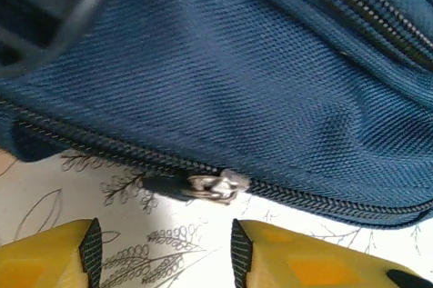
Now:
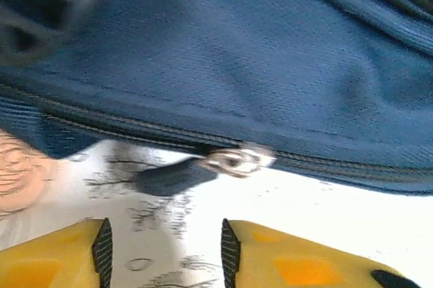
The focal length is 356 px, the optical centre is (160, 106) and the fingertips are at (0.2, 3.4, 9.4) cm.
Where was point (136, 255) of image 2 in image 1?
[105, 228]
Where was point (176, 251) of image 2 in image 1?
[144, 225]
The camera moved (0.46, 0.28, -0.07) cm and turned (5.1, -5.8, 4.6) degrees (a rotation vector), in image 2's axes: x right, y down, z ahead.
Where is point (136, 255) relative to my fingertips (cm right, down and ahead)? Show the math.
Match in image 1: (105, 228)
Lens distortion: small
Corrected for the turn = (105, 228) rotated by (-5.1, 5.8, -4.6) degrees = (152, 266)
Shift in x = 152 - 136 = 16 px
Pixels from centre = 152 - 160 = -8 px
Depth = (focal length * move right - pixels from centre * move ahead) / shift = (356 * 0.46 - (-8) * (-0.07)) / 16 = (163.76 - 0.56) / 16 = 163.2 / 16 = 10.2 cm
Right of the camera = (x - centre x) * depth / focal length = (136 - 160) * 10.2 / 356 = -0.7 cm
Down from the camera = (y - centre y) * depth / focal length = (255 - 106) * 10.2 / 356 = 4.3 cm
Offset = (right, down, depth) - fingertips = (-0.7, 4.3, 10.2) - (0.2, 3.4, 9.4) = (-0.9, 0.9, 0.8) cm
Would the fingertips close on that exact spot? maybe
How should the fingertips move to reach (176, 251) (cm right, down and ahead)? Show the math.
Match in image 1: (144, 225)
Lens distortion: small
Corrected for the turn = (144, 225) rotated by (-5.1, 5.8, -4.6) degrees = (191, 261)
Shift in x = 191 - 176 = 15 px
Pixels from centre = 191 - 160 = 31 px
Depth = (focal length * move right - pixels from centre * move ahead) / shift = (356 * 0.46 - 31 * (-0.07)) / 15 = (163.76 - (-2.17)) / 15 = 165.93 / 15 = 11.1 cm
Right of the camera = (x - centre x) * depth / focal length = (176 - 160) * 11.1 / 356 = 0.5 cm
Down from the camera = (y - centre y) * depth / focal length = (251 - 106) * 11.1 / 356 = 4.5 cm
Offset = (right, down, depth) - fingertips = (0.5, 4.5, 11.1) - (0.2, 3.4, 9.4) = (0.3, 1.1, 1.7) cm
Would the fingertips close on that exact spot? maybe
